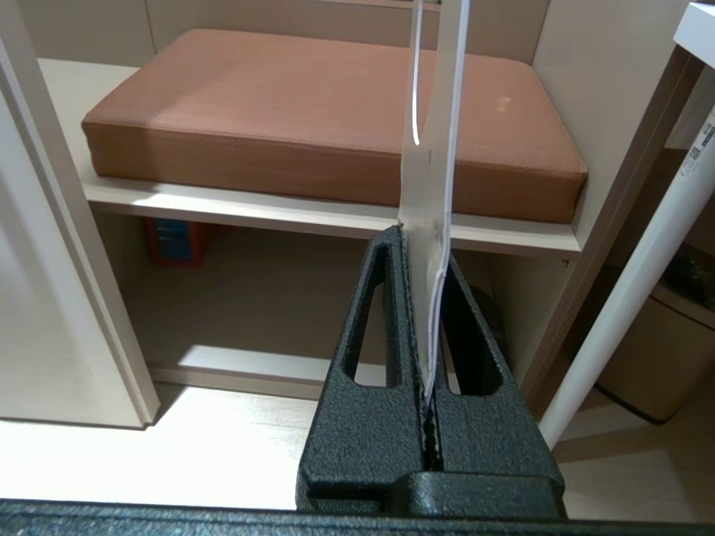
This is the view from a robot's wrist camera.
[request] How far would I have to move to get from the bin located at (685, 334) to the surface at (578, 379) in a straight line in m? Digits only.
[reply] 0.263
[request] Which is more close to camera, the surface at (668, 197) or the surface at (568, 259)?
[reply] surface at (668, 197)
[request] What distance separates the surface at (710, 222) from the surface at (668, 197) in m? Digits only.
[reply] 0.852
